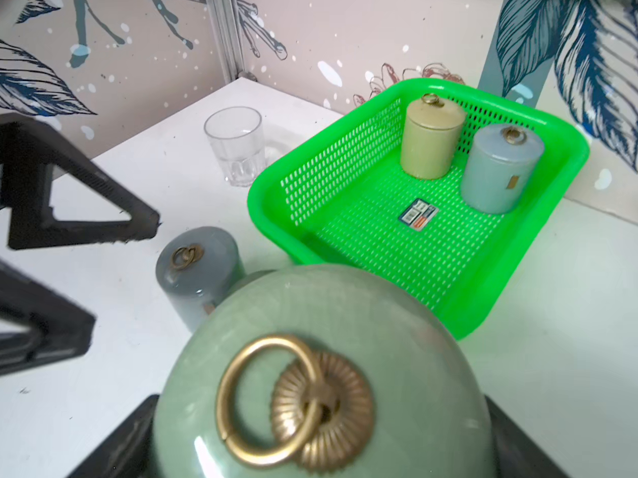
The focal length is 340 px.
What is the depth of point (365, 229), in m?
0.459
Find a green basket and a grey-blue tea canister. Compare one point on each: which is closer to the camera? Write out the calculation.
Green basket: at (328, 200), depth ≈ 47.7 cm
Grey-blue tea canister: at (508, 147), depth ≈ 41.0 cm
Compare the depths: 41.0 < 47.7
Answer: grey-blue tea canister
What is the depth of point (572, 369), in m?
0.331
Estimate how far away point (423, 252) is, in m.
0.428
